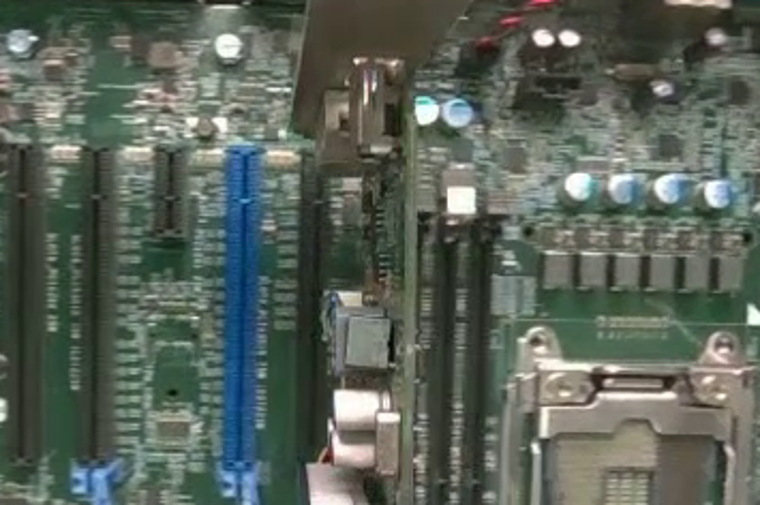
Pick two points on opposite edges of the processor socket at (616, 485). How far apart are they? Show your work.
Physical size ≈ 6.8 cm
Edges: (527, 485), (748, 485)
Apparent size = 748 − 527 = 221 px
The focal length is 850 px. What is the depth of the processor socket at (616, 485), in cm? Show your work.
Distance from the camera = focal length × physical size ÷ apparent size = 850 × 6.8 ÷ 221 = 26.2 cm
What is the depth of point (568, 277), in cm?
24.1
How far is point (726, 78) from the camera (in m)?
0.246
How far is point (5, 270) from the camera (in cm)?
23.9
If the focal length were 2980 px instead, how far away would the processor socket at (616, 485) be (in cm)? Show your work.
Distance from the camera = focal length × physical size ÷ apparent size = 2980 × 6.8 ÷ 221 = 91.7 cm
